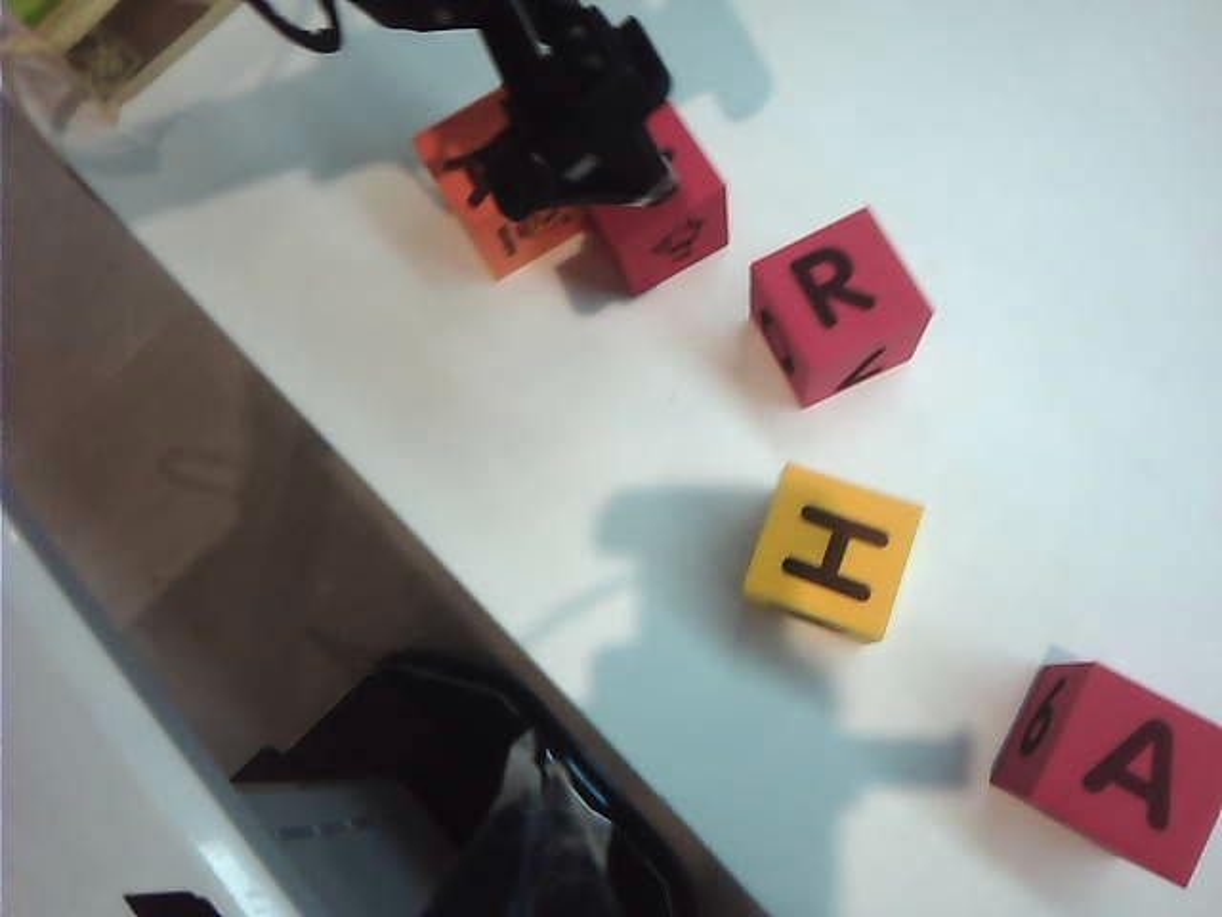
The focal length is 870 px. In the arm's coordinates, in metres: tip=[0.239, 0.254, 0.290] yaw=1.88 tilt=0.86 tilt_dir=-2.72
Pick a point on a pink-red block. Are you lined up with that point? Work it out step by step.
Pink-red block: at (842, 314)
Going straight down, the gripper lands at: (688, 744)
Offset right in the image ≈ 0.062 m
Offset up in the image ≈ 0.157 m
Image right, in the arm's axes = (cos(yaw), sin(yaw)) = (cos(1.88), sin(1.88)) = (-0.304, 0.953)
Image up, in the arm's axes = (-sin(yaw), cos(yaw)) = (-0.953, -0.304)
Move = offset right × image right + offset up × image up = 0.062 × (-0.304, 0.953) + 0.157 × (-0.953, -0.304) = (-0.168, 0.011) m
Goal = tip + move = (0.239, 0.254) + (-0.168, 0.011) = (0.071, 0.265) m
Distance to move = √((-0.168)² + 0.011²) = 0.168 m
Lined up (within 0.02 m)? 0.168 ≥ 0.02, so no
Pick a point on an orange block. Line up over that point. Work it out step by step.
Orange block: at (506, 243)
Going straight down, the gripper lands at: (688, 744)
Offset right in the image ≈ -0.079 m
Offset up in the image ≈ 0.211 m
Image right, in the arm's axes = (cos(yaw), sin(yaw)) = (cos(1.88), sin(1.88)) = (-0.304, 0.953)
Image up, in the arm's axes = (-sin(yaw), cos(yaw)) = (-0.953, -0.304)
Move = offset right × image right + offset up × image up = -0.079 × (-0.304, 0.953) + 0.211 × (-0.953, -0.304) = (-0.177, -0.139) m
Goal = tip + move = (0.239, 0.254) + (-0.177, -0.139) = (0.062, 0.115) m
Distance to move = √((-0.177)² + (-0.139)²) = 0.225 m
Lined up before moving (within 0.02 m)? 0.225 ≥ 0.02, so no
